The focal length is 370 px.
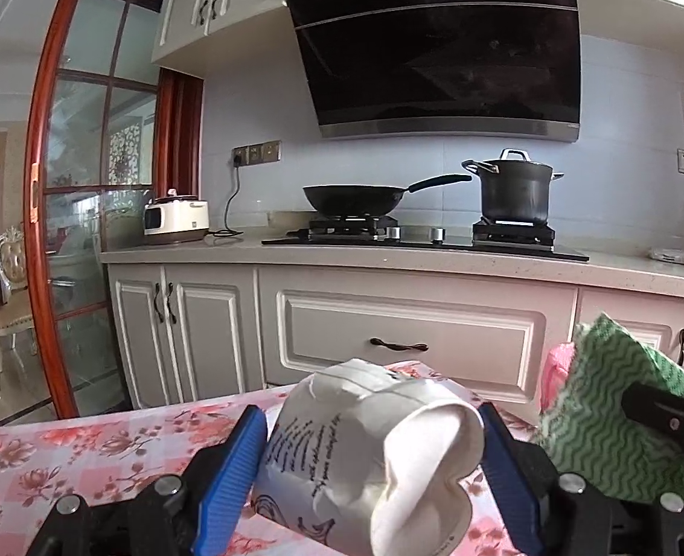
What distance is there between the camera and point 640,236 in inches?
38.62

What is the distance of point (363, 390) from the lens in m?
0.099

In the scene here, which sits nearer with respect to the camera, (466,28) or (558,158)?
(466,28)

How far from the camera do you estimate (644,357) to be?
13.7 centimetres

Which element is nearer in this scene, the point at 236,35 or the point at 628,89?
the point at 628,89

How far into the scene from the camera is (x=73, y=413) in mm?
1187

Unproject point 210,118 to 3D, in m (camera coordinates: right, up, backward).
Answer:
(-0.660, 0.809, -1.667)

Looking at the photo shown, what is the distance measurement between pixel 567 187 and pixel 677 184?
45.3cm

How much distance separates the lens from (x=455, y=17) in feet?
2.914

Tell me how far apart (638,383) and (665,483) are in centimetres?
5.6

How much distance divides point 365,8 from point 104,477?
1302 millimetres

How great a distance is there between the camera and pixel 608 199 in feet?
3.345

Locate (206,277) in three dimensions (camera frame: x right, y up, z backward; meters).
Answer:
(-0.389, 0.008, -1.021)

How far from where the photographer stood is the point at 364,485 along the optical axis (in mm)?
77

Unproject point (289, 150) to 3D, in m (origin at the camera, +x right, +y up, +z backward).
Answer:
(-0.225, 0.539, -1.501)

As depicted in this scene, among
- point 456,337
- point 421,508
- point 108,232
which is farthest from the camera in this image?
point 108,232

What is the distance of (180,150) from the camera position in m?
1.681

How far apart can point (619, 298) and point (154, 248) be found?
4.451 ft

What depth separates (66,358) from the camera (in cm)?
124.1

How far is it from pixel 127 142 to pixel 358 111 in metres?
1.092

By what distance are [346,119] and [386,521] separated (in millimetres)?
1338

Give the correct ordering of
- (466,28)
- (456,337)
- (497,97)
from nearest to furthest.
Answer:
(456,337)
(466,28)
(497,97)

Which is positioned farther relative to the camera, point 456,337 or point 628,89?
point 628,89
